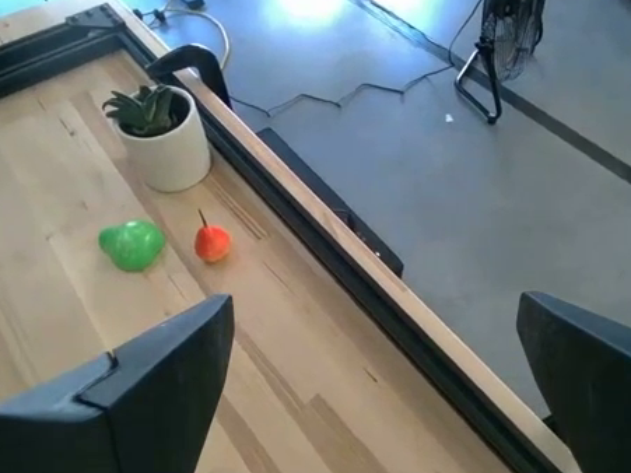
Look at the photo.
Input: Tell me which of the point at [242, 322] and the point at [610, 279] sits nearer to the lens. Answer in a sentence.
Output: In the comparison between the point at [242, 322] and the point at [610, 279], the closer to the camera is the point at [242, 322].
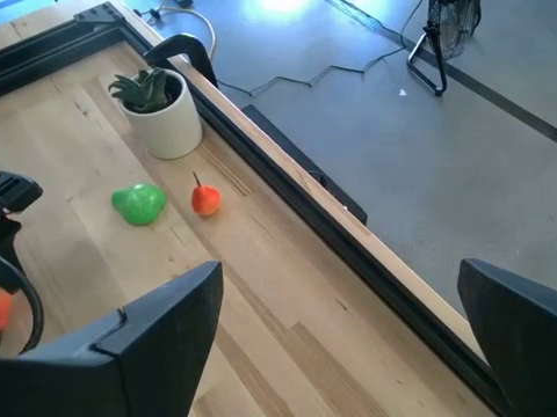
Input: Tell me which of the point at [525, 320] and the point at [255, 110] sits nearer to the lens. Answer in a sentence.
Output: In the comparison between the point at [525, 320] and the point at [255, 110], the closer to the camera is the point at [525, 320].
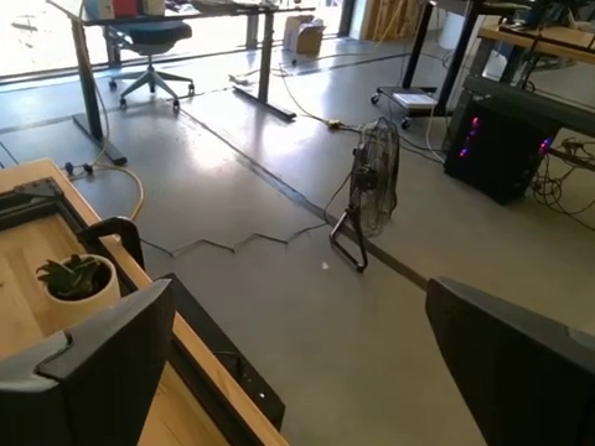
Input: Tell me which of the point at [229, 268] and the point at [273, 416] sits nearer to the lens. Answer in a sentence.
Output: In the comparison between the point at [229, 268] and the point at [273, 416], the closer to the camera is the point at [273, 416].
